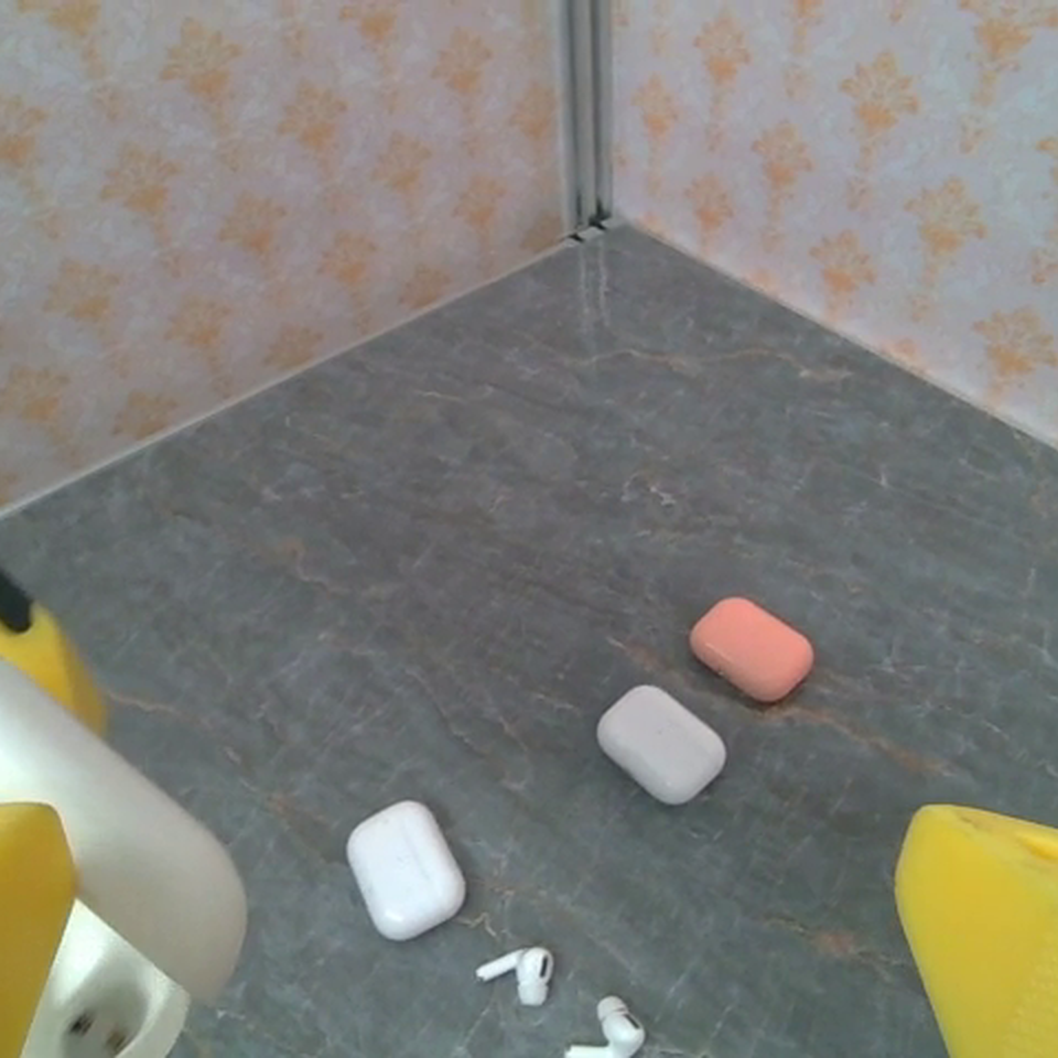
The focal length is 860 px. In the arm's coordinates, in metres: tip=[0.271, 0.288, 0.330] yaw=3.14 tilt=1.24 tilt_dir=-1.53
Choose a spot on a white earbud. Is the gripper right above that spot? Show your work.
White earbud: at (532, 964)
Going straight down, the gripper lands: below the image
Error right in the image ≈ -0.015 m
Error up in the image ≈ 0.083 m
Image right, in the arm's axes = (cos(yaw), sin(yaw)) = (cos(3.14), sin(3.14)) = (-1.000, 0.002)
Image up, in the arm's axes = (-sin(yaw), cos(yaw)) = (-0.002, -1.000)
Move = error right × image right + error up × image up = -0.015 × (-1.000, 0.002) + 0.083 × (-0.002, -1.000) = (0.015, -0.083) m
Goal = tip + move = (0.271, 0.288) + (0.015, -0.083) = (0.286, 0.205) m
Distance to move = √(0.015² + (-0.083)²) = 0.084 m
Lined up (within 0.02 m)? 0.084 ≥ 0.02, so no
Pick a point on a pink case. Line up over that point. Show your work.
Pink case: at (743, 640)
Going straight down, the gripper lands: below the image
Error right in the image ≈ 0.104 m
Error up in the image ≈ 0.235 m
Image right, in the arm's axes = (cos(yaw), sin(yaw)) = (cos(3.14), sin(3.14)) = (-1.000, 0.002)
Image up, in the arm's axes = (-sin(yaw), cos(yaw)) = (-0.002, -1.000)
Move = error right × image right + error up × image up = 0.104 × (-1.000, 0.002) + 0.235 × (-0.002, -1.000) = (-0.104, -0.235) m
Goal = tip + move = (0.271, 0.288) + (-0.104, -0.235) = (0.167, 0.053) m
Distance to move = √((-0.104)² + (-0.235)²) = 0.257 m
Lined up before the move (within 0.02 m)? 0.257 ≥ 0.02, so no
